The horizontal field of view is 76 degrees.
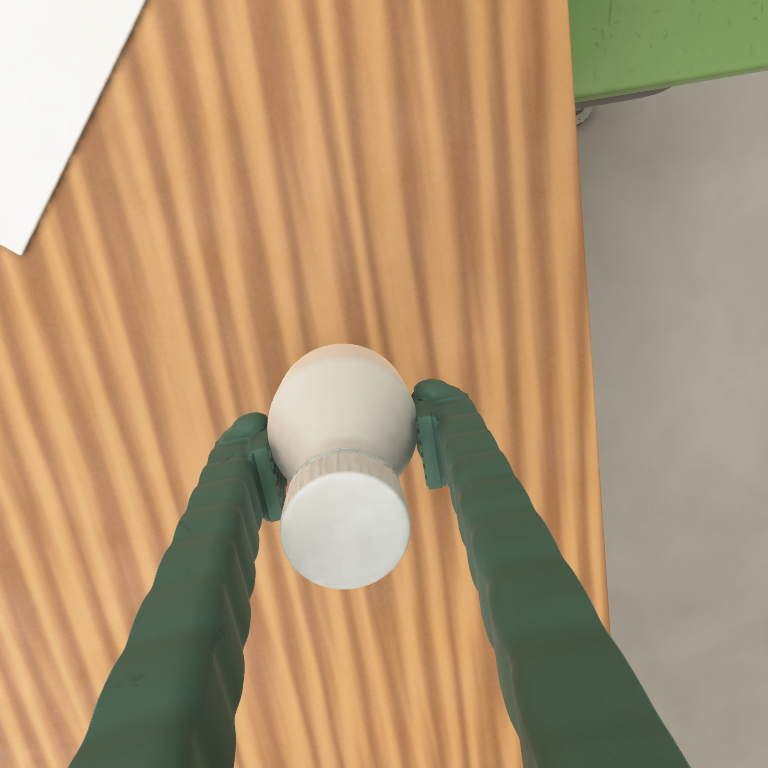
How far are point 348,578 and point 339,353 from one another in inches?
3.88

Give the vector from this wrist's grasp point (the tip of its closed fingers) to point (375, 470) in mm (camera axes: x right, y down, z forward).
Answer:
(15, -4, -105)

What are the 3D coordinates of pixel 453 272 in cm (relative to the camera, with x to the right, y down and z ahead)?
(4.4, -7.0, 30.7)

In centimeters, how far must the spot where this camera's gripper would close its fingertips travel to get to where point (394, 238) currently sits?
13.6

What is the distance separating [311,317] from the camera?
307mm

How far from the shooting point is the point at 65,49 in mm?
260

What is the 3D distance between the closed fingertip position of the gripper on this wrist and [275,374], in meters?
0.102

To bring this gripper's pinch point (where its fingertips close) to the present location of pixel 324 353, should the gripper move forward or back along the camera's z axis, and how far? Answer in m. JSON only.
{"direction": "back", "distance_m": 0.024}

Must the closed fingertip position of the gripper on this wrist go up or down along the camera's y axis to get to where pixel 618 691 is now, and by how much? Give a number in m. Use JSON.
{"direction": "down", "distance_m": 0.017}

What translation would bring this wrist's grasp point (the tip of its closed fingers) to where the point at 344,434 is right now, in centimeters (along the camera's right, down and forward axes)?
(0.4, -1.1, -7.6)

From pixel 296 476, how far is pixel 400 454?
0.162 feet

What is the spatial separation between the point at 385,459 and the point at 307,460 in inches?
0.98

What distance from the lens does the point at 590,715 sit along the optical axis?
67 millimetres

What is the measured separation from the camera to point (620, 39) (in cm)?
49.8

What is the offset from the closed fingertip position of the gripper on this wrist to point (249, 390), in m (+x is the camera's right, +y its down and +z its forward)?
(-0.070, -0.022, 0.082)

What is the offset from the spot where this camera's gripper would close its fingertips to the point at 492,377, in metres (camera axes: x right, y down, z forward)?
(0.089, -0.031, 0.094)

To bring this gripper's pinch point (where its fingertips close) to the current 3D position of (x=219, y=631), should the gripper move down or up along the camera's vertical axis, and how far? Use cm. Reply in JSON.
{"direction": "down", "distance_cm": 2.7}

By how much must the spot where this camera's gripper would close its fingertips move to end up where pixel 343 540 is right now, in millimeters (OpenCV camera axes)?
(6, 14, -106)

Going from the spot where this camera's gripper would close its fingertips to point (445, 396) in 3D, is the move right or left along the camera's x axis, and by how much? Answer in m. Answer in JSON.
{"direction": "right", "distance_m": 0.044}

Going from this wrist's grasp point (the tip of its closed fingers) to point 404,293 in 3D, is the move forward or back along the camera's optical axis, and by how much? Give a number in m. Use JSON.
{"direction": "forward", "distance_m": 0.076}
